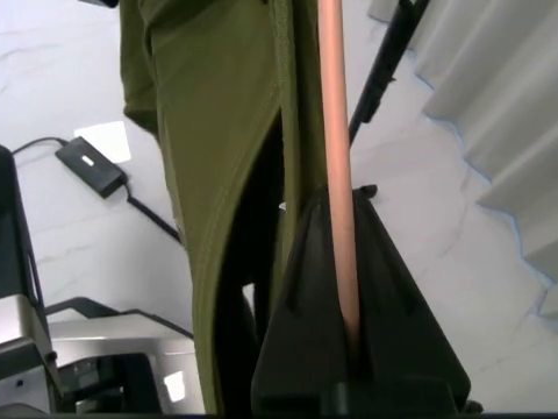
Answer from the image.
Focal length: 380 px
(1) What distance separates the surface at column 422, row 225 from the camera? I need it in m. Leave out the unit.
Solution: 1.215
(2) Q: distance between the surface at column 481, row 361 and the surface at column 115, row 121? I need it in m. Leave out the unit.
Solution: 1.357
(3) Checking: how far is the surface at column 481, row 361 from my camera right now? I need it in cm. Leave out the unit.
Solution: 104.7
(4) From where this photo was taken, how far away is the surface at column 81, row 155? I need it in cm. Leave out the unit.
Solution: 114.9
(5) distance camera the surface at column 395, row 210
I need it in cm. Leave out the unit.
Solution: 122.9
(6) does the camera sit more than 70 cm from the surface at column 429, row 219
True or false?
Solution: true
